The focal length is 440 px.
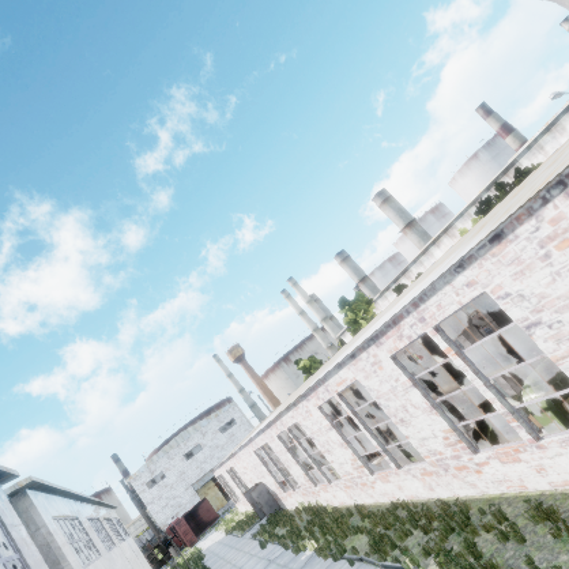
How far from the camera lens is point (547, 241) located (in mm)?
7431

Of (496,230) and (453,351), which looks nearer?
(496,230)

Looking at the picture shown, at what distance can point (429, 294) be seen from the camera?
973 centimetres

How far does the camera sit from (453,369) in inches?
1092

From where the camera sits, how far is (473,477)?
11.4 m

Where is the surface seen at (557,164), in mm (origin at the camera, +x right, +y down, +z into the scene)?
(4629, -1964, 8351)

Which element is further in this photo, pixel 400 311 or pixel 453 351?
pixel 400 311

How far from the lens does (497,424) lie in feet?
45.6

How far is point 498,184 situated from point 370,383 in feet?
56.2

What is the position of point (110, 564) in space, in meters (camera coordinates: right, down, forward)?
(-8.09, 13.09, 18.11)

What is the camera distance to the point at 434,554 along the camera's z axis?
995 centimetres

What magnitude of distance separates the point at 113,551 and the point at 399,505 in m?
16.7

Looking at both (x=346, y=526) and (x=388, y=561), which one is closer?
(x=388, y=561)

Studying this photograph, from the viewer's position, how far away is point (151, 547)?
153 ft

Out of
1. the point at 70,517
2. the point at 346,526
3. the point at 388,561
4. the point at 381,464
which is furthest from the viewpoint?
the point at 381,464

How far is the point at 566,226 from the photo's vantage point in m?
7.13

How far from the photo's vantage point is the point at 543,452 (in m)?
9.35

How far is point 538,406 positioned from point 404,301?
145 inches

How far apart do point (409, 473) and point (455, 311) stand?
6.85 metres

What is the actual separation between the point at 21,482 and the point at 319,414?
1049 centimetres

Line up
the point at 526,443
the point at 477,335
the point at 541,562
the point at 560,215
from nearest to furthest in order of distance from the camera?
1. the point at 560,215
2. the point at 541,562
3. the point at 526,443
4. the point at 477,335

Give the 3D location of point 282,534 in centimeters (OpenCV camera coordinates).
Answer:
(-13, 1257, 2044)

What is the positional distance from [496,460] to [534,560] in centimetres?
283
